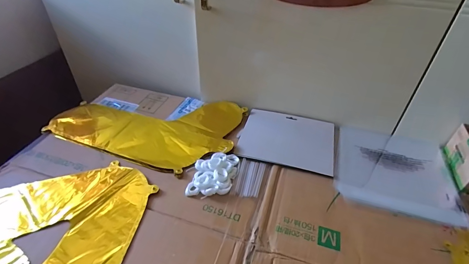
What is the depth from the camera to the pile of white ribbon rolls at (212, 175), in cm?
49.4
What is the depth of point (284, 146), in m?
0.58
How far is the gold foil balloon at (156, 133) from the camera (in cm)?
61.0
